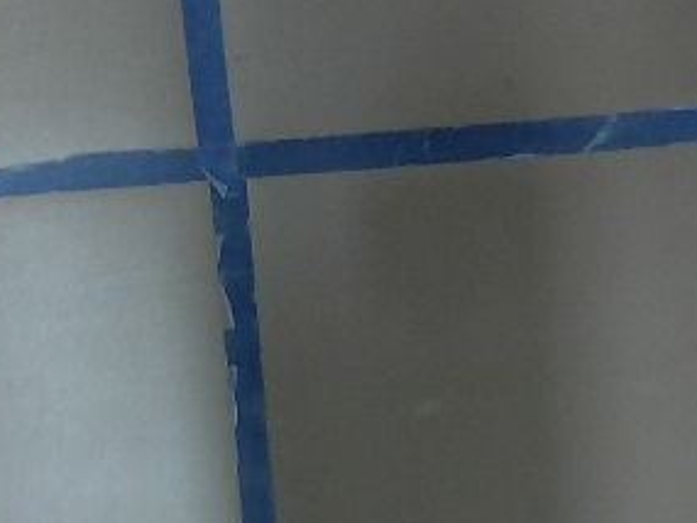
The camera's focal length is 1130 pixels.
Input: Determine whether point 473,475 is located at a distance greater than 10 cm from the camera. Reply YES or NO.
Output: YES.
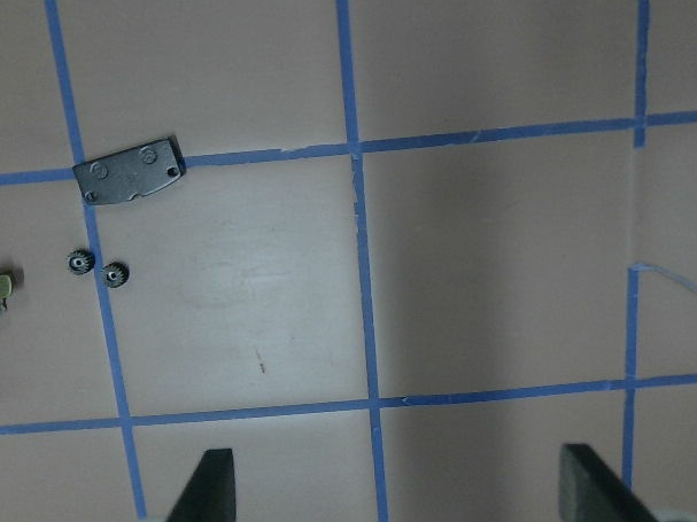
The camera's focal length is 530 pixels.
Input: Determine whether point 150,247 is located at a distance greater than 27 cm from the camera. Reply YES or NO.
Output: YES.
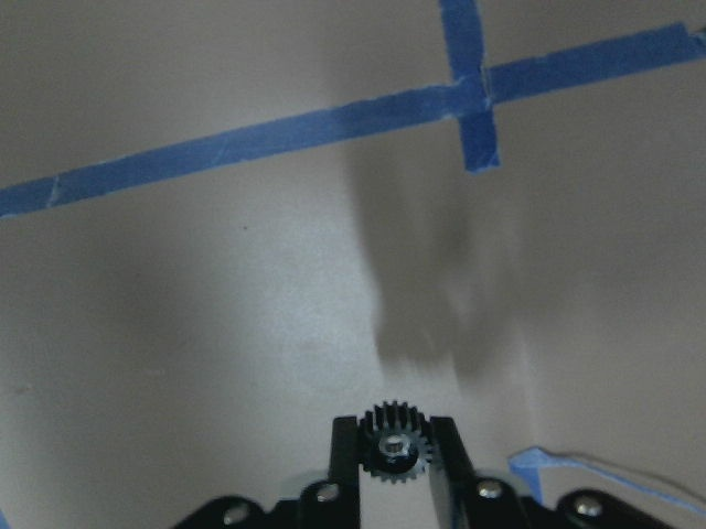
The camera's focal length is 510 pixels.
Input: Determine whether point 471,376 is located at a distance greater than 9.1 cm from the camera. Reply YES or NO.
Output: YES.
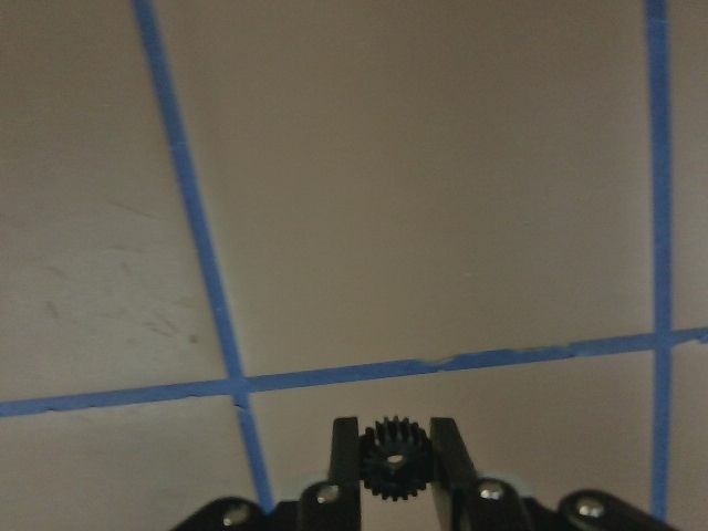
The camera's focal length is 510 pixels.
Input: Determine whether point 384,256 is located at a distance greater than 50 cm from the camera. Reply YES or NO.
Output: NO.
